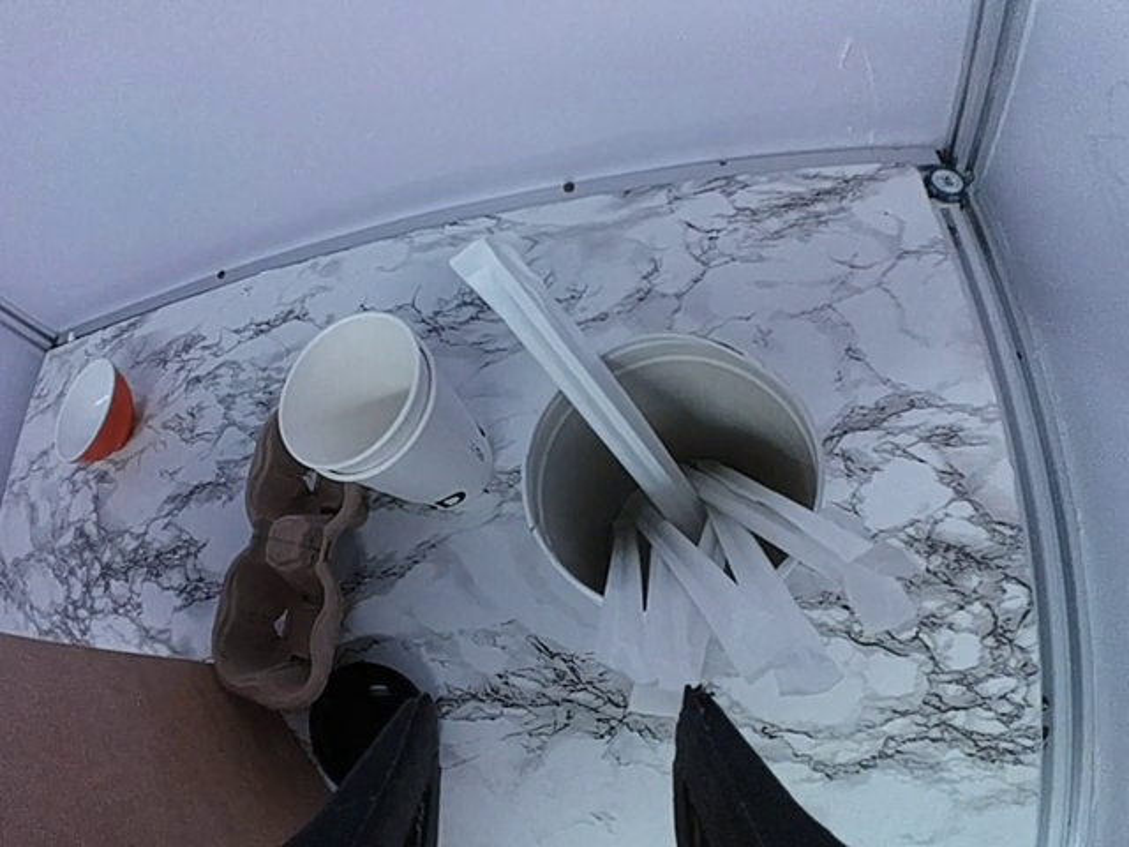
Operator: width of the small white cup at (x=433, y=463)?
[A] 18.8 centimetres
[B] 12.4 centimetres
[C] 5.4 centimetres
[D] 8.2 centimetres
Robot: D
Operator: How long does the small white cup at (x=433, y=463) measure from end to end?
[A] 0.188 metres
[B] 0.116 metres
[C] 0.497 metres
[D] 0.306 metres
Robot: B
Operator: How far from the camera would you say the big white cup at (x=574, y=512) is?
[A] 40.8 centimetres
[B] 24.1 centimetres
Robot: B
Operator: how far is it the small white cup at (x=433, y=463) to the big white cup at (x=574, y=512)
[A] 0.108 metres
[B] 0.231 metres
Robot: A
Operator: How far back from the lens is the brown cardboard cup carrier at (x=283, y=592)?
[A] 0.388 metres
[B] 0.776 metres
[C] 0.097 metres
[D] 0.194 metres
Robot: A
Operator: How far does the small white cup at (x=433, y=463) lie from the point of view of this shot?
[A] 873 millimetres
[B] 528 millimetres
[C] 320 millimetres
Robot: C
